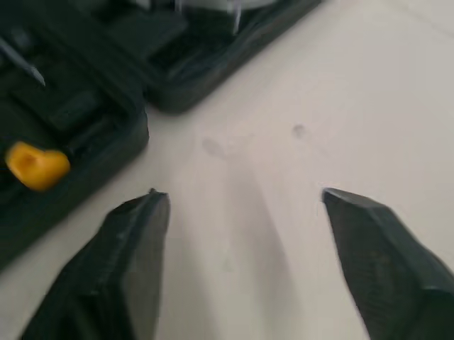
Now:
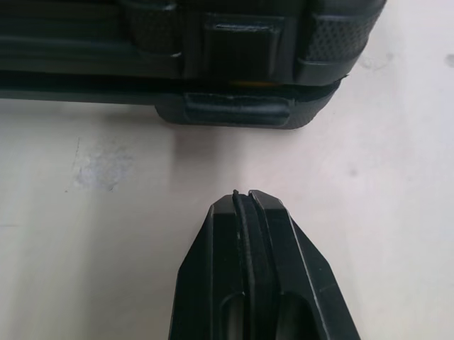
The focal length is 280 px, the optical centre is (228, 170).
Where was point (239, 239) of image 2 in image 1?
on the gripper
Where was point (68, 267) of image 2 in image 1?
out of view
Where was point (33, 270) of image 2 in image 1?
out of view
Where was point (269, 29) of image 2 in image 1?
moved
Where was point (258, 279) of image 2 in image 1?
on the gripper
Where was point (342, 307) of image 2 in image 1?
on the gripper
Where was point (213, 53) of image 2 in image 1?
moved
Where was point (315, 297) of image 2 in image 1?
on the gripper
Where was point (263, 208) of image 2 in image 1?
on the gripper
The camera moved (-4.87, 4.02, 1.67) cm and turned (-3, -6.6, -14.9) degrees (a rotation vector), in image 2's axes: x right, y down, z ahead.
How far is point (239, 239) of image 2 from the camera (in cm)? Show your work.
In image 1: it moves with the camera, so can't triangulate
Estimated depth ~ 6.7 cm
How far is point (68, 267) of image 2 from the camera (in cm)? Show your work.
In image 1: out of view, so can't triangulate
Estimated depth ~ 10.8 cm
